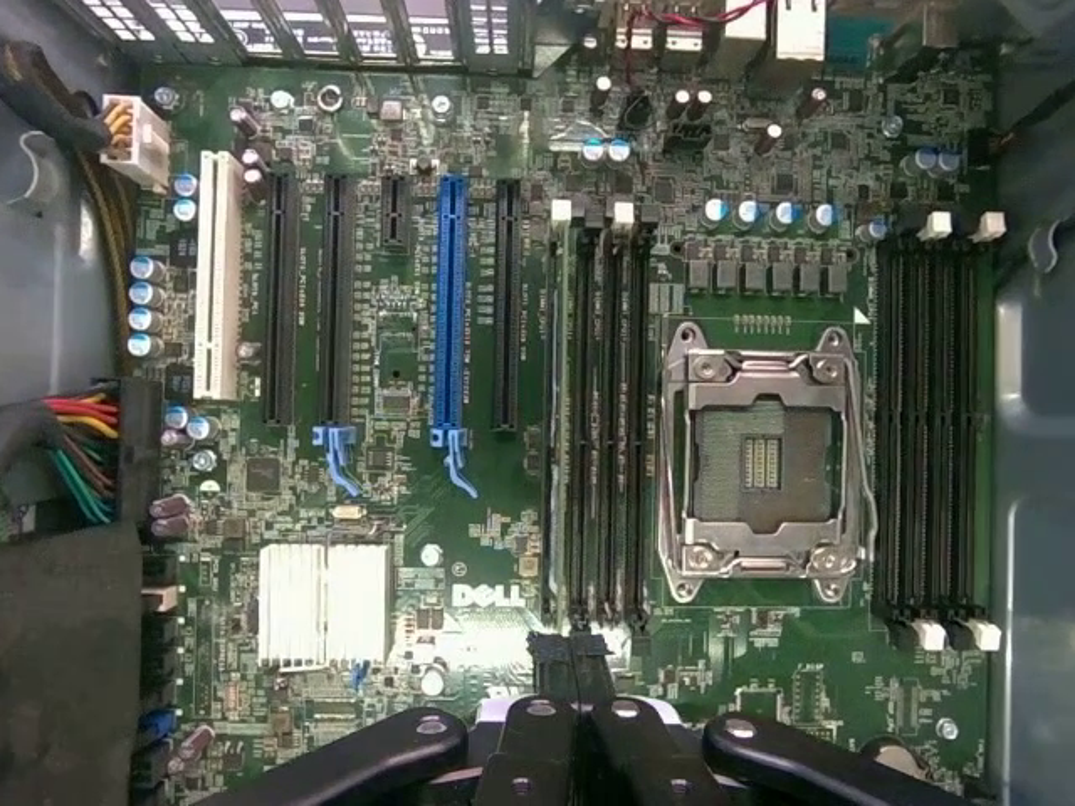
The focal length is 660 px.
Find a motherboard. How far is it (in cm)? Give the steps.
Position in the image: (573, 348)
Edge pixels: (169, 430), (989, 418)
Size in pixels = √((989 − 169)² + (430 − 418)²) = 820 px
Physical size ≈ 30.3 cm
Depth = focal length × physical size / size in pixels = 660 × 30.3 / 820 = 24.4 cm
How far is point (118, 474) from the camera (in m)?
0.22
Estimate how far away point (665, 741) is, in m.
0.09
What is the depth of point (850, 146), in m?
0.25
